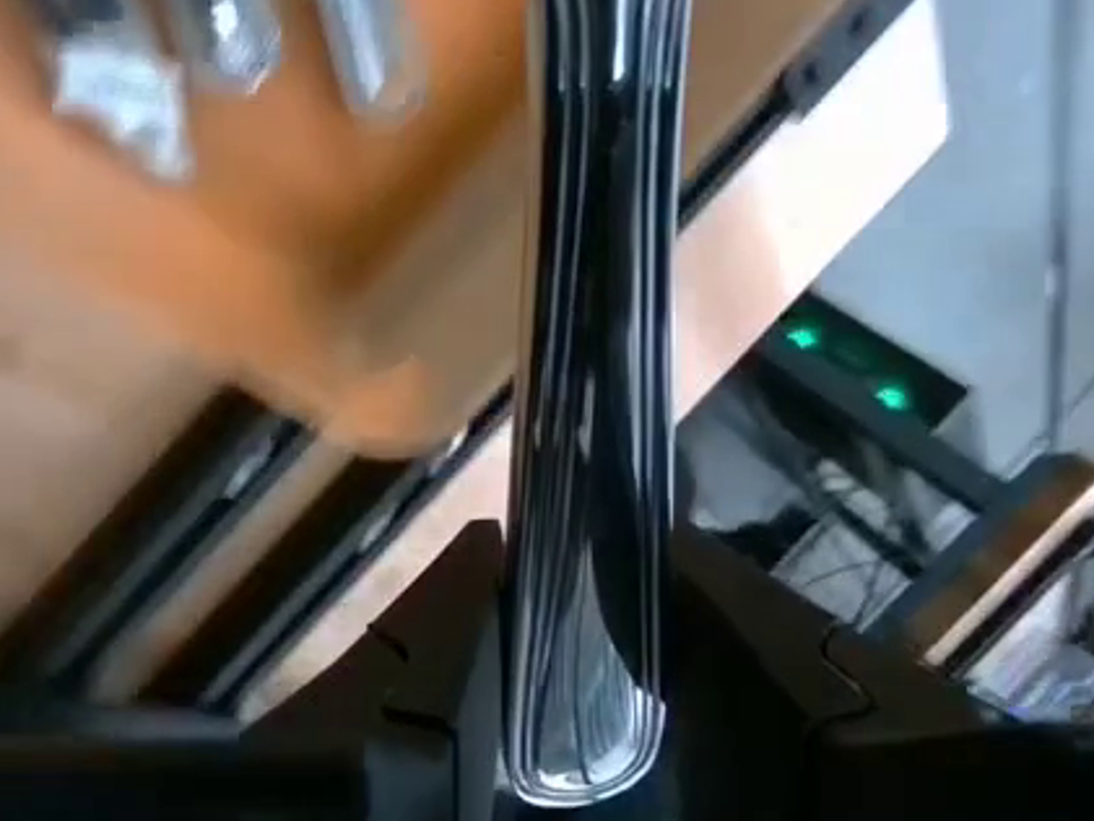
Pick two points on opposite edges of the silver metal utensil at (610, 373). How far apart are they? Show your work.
Real size ≈ 1.5 cm
Opposite edges: (527, 370), (672, 376)
Apparent size = sqrt((672 - 527)^2 + (376 - 370)^2) = 145 px
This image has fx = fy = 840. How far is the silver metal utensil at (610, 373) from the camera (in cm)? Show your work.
Distance from the camera = focal length * real size / apparent size = 840 * 1.5 / 145 = 8.7 cm
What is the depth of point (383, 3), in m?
0.189
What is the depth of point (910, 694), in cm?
6.2
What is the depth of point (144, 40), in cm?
16.7
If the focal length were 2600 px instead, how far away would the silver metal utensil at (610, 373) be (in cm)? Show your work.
Distance from the camera = focal length * real size / apparent size = 2600 * 1.5 / 145 = 26.9 cm
